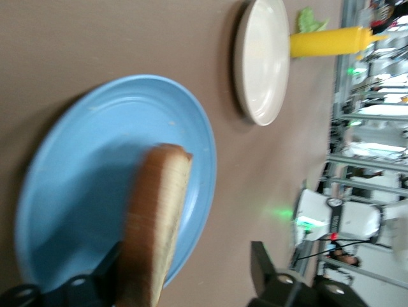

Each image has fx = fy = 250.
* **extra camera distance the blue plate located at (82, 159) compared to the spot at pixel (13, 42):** 3 centimeters
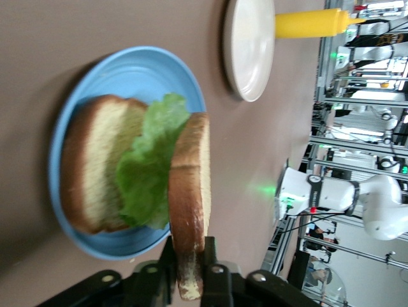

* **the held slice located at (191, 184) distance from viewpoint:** 12 centimeters
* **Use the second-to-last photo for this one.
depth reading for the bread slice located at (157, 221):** 13 centimeters
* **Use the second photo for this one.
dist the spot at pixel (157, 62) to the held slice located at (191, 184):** 16 centimeters
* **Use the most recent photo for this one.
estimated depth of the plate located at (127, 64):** 21 centimeters
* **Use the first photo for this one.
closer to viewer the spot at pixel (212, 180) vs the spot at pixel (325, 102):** the spot at pixel (212, 180)
